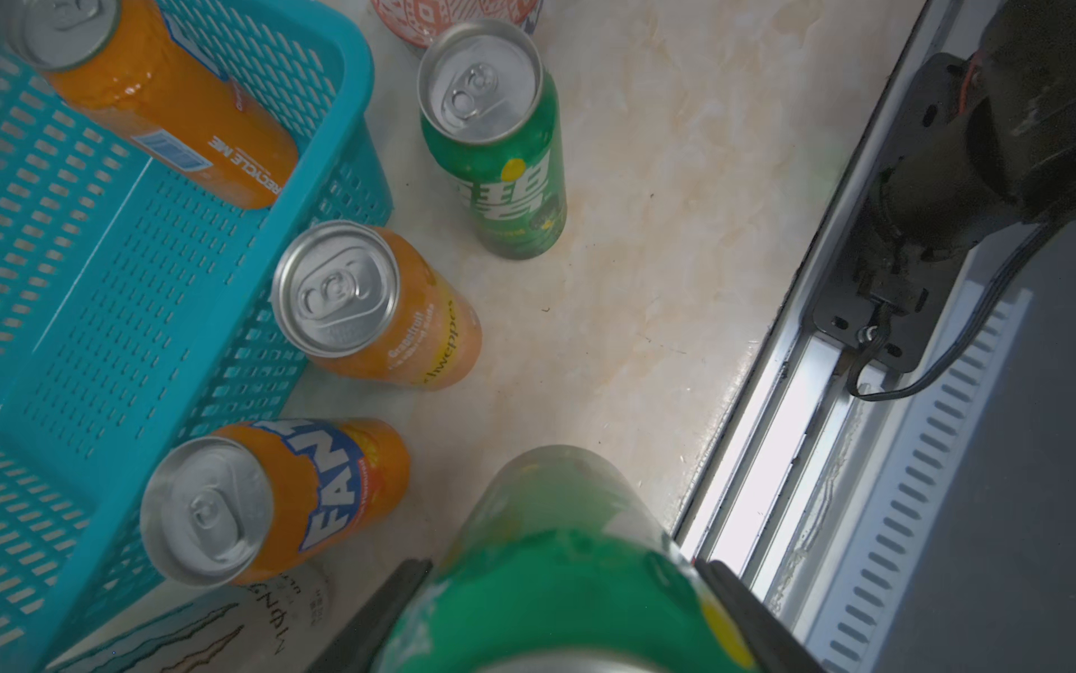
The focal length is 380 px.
Determine whether the orange can located at [259, 492] is wider than 5.1 in. Return JSON.
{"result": false}

How distant is the turquoise basket located at [147, 354] from the orange can located at [259, 492]? (Unit: inches) Return JSON.
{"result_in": 8.9}

Where along the depth axis is the green can located at [487, 90], counting from the camera? (Unit: inches) Return JSON.
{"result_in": 6.2}

Depth of the orange can located at [259, 492] from the viewer? (Unit: inches) Return JSON.
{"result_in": 5.7}

